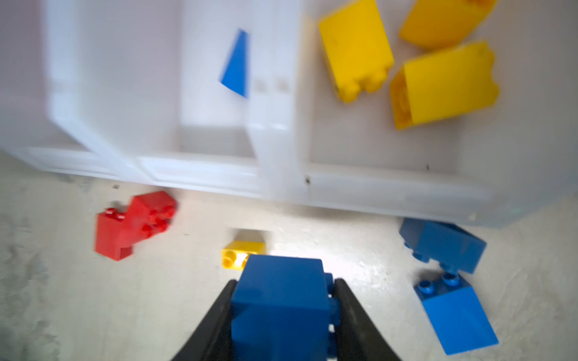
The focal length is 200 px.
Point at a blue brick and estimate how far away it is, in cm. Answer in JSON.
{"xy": [458, 319], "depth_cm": 13.3}
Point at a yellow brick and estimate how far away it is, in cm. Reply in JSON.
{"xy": [440, 21], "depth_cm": 10.7}
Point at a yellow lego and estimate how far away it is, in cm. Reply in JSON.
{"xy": [358, 51], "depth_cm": 11.5}
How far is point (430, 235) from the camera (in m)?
0.118
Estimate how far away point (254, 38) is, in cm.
8.6
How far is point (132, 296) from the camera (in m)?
0.221
